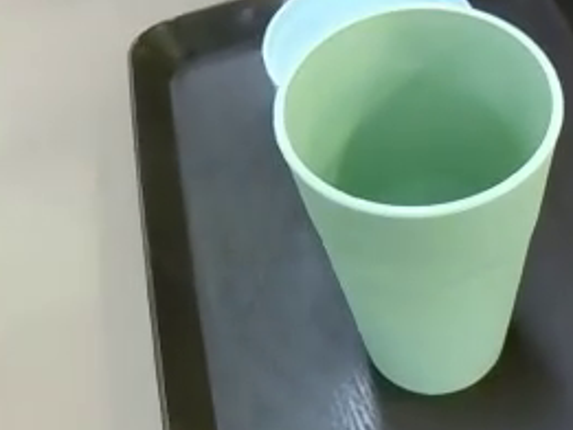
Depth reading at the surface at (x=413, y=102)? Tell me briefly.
The surface at (x=413, y=102) is at a depth of 28.7 centimetres.
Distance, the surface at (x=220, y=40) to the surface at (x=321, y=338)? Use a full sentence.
As the crow flies, the surface at (x=220, y=40) to the surface at (x=321, y=338) is 22.1 centimetres.
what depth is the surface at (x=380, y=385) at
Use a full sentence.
The surface at (x=380, y=385) appears at a camera distance of 35.5 centimetres.
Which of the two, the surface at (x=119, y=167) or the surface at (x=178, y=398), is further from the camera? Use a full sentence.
Ranking the surface at (x=119, y=167) and the surface at (x=178, y=398) by depth, the farther comes out as the surface at (x=119, y=167).
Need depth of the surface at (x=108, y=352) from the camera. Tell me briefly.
The surface at (x=108, y=352) is at a depth of 40.0 centimetres.
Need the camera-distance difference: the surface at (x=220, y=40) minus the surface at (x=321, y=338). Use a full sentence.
The difference in camera distance, the surface at (x=220, y=40) minus the surface at (x=321, y=338), is 12.8 centimetres.
